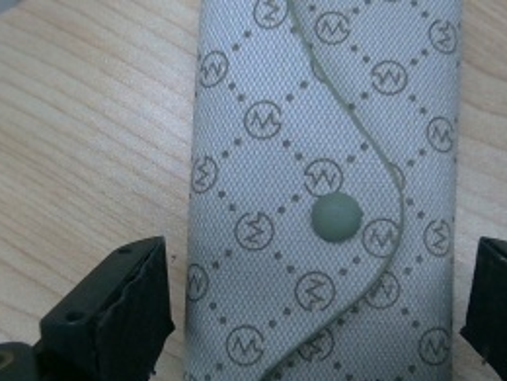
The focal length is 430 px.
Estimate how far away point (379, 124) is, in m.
0.10
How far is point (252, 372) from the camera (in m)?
0.09
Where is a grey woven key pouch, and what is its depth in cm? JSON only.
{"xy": [322, 196], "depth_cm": 8.9}
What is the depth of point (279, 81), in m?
0.09
